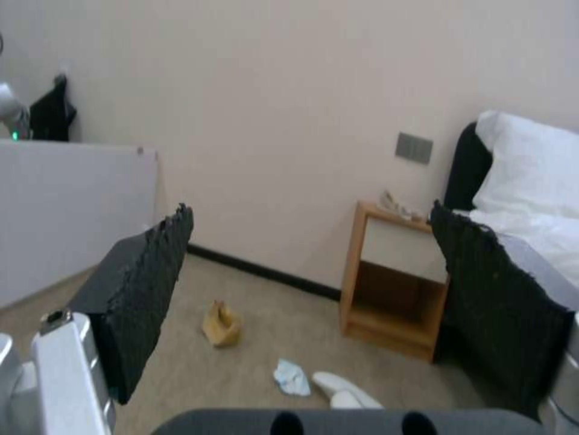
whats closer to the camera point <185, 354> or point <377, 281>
Point <185, 354>.
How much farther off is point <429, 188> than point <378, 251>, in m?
0.26 meters.
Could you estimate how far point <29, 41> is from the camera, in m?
1.61 meters.
